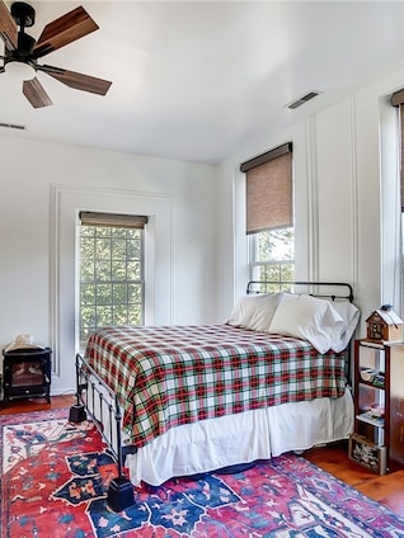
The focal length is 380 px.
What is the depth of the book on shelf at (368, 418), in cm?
261.1
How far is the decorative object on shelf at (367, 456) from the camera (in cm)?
253.9
